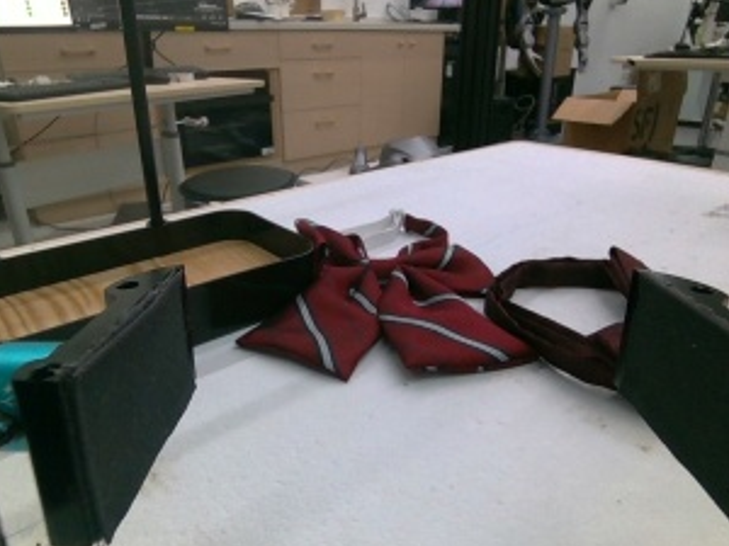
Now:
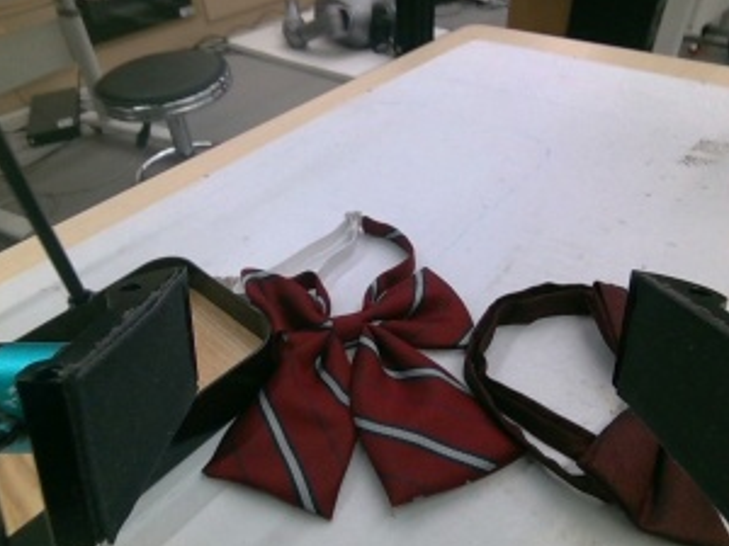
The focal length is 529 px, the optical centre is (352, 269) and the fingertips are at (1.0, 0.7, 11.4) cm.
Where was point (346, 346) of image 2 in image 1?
[379, 279]
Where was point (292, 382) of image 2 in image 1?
[327, 290]
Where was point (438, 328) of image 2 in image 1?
[464, 279]
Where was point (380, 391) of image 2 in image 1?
[406, 303]
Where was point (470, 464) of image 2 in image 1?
[484, 351]
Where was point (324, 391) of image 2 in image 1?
[355, 303]
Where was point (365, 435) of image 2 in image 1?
[389, 331]
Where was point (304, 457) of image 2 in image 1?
[331, 336]
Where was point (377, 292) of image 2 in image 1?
[412, 251]
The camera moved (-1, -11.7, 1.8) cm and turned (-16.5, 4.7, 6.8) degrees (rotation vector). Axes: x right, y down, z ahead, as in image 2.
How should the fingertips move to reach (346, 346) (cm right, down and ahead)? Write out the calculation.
Same point in image 1: (379, 279)
Lens distortion: small
With the camera's turn undone = (379, 279) rotated by (16.5, -4.7, -6.8) degrees = (327, 123)
Shift in y = 123 - 346 = -223 px
Pixels from centre = 123 - 269 = -146 px
Depth = (focal length × move down - pixels from centre × move ahead) / shift = (529 × (-11.7) - (-146) × 1.8) / (-223) = (-6189.3 - (-262.8)) / (-223) = -5926.5 / (-223) = 26.6 cm
Right of the camera = (x - centre x) × depth / focal length = (346 - 352) × 26.6 / 529 = -0.3 cm
Down from the camera = (y - centre y) × depth / focal length = (346 - 269) × 26.6 / 529 = 3.9 cm
From the fingertips = (right, down, depth) - fingertips = (-0.3, 3.9, 26.6) - (1.0, 0.7, 11.4) = (-1.3, 3.2, 15.2) cm
If I closed now, would that point be between the fingertips? no
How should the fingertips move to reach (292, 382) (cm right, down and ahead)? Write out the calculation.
Same point in image 1: (327, 290)
Lens distortion: small
With the camera's turn undone = (327, 290) rotated by (16.5, -4.7, -6.8) degrees = (275, 140)
Shift in y = 140 - 382 = -242 px
Pixels from centre = 140 - 269 = -129 px
Depth = (focal length × move down - pixels from centre × move ahead) / shift = (529 × (-11.7) - (-129) × 1.8) / (-242) = (-6189.3 - (-232.2)) / (-242) = -5957.1 / (-242) = 24.6 cm
Right of the camera = (x - centre x) × depth / focal length = (292 - 352) × 24.6 / 529 = -2.8 cm
Down from the camera = (y - centre y) × depth / focal length = (382 - 269) × 24.6 / 529 = 5.3 cm
From the fingertips = (right, down, depth) - fingertips = (-2.8, 5.3, 24.6) - (1.0, 0.7, 11.4) = (-3.8, 4.6, 13.2) cm
If I closed now, would that point be between the fingertips? no
